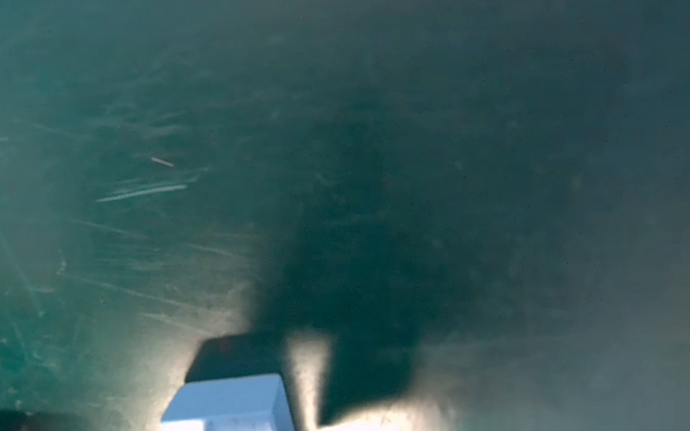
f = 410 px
From where the picture was taken, the surface at (65,229) is about 0.09 m away.
distance from the surface at (34,152) to the surface at (196,36) is roughly 0.05 m
Measured from the camera, the surface at (37,377) is 0.10 m away.
In camera coordinates, the surface at (196,36) has a depth of 0.09 m.
Along the camera's viewing axis, the surface at (34,152) is 0.09 m out.
The surface at (407,39) appears at a camera distance of 0.09 m.
The estimated depth of the surface at (263,58) from the camera is 0.09 m.
